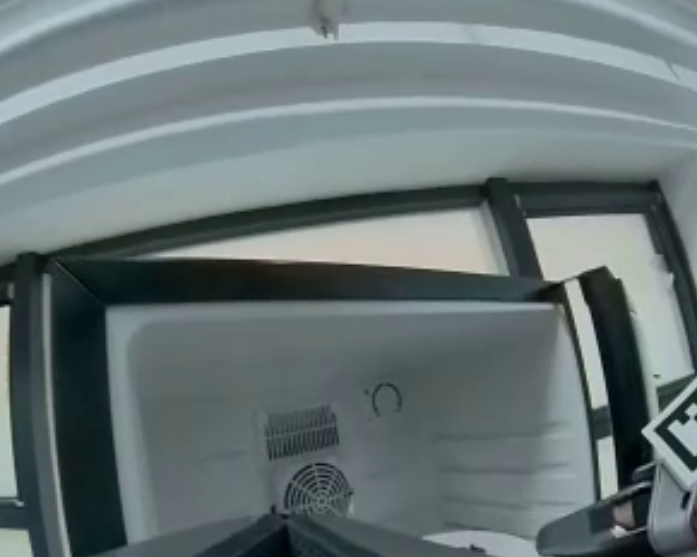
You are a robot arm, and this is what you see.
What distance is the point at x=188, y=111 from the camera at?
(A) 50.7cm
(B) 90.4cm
B
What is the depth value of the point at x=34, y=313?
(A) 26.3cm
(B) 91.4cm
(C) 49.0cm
B
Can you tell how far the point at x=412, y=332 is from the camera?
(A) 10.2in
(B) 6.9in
A
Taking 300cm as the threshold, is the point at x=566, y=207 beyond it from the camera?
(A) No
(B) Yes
A
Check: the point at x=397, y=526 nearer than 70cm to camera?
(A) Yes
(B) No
A
